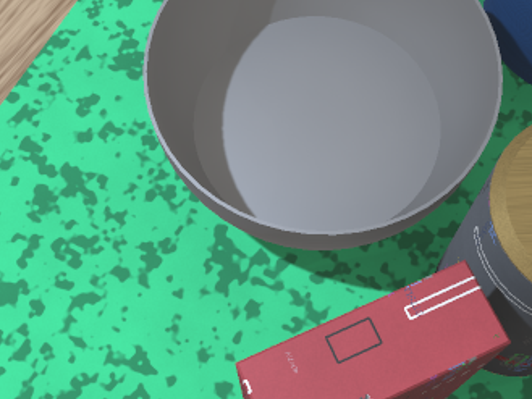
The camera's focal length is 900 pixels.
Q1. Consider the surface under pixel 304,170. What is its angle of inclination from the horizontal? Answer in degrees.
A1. roughly 0°

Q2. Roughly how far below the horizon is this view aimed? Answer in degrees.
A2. roughly 69°

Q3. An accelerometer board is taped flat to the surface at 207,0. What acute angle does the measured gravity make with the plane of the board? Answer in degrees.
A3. roughly 12°

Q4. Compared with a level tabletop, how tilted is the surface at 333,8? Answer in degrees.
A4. roughly 59°

